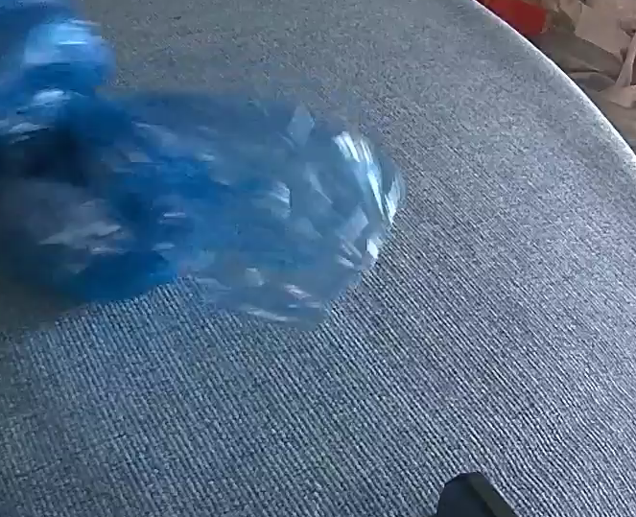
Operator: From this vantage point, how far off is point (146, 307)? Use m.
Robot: Approx. 0.132 m.
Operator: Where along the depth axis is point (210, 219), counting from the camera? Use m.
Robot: Approx. 0.124 m.
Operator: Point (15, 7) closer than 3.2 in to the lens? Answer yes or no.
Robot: No.
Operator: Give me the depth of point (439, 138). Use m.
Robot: Approx. 0.199 m.
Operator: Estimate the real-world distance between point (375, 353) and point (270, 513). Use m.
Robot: Approx. 0.046 m.
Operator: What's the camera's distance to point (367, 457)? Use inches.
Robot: Approx. 4.7 in.
